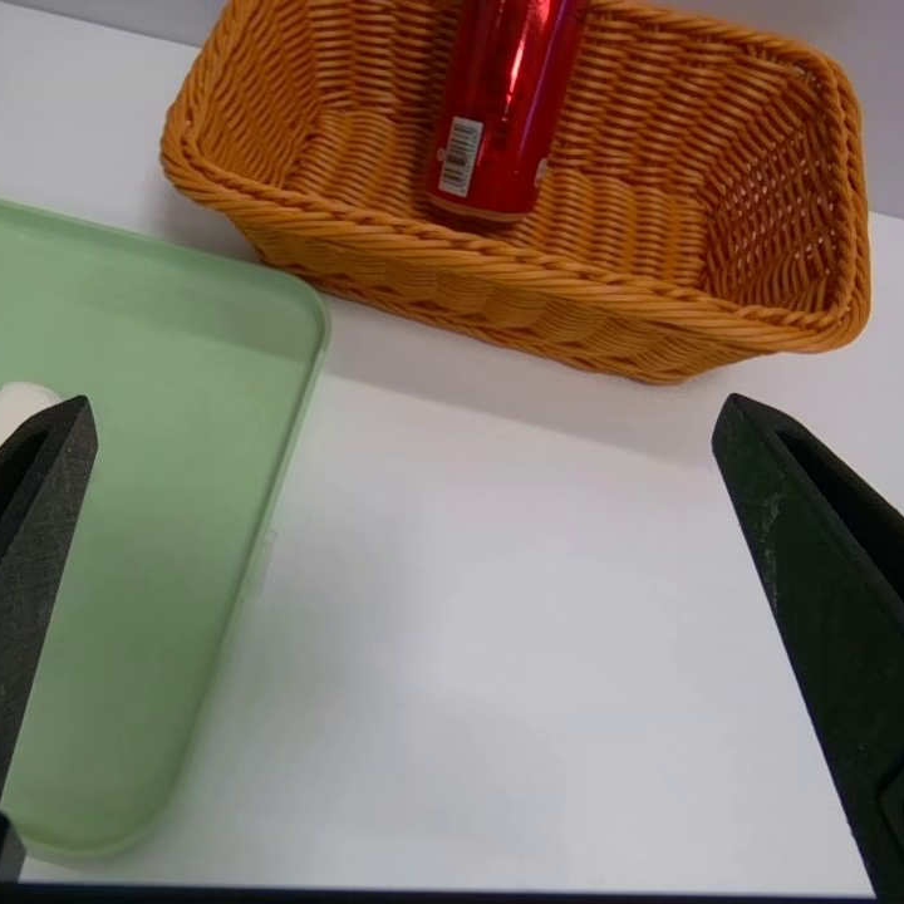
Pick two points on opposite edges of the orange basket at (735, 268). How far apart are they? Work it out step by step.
True size ≈ 29.5 cm
Edges: (182, 90), (867, 243)
Apparent size = sqrt((867 - 182)^2 + (243 - 90)^2) = 702 px
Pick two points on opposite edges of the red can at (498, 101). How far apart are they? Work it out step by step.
True size ≈ 5.4 cm
Edges: (445, 90), (558, 115)
Apparent size = sqrt((558 - 445)^2 + (115 - 90)^2) = 116 px
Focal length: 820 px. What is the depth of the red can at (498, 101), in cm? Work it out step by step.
Distance = focal length * true size / apparent size = 820 * 5.4 / 116 = 38.2 cm
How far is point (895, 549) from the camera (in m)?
0.089
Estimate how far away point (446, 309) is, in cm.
39.3
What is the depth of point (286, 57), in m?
0.422
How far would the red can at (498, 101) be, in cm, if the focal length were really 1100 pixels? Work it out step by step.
Distance = focal length * true size / apparent size = 1100 * 5.4 / 116 = 51.2 cm
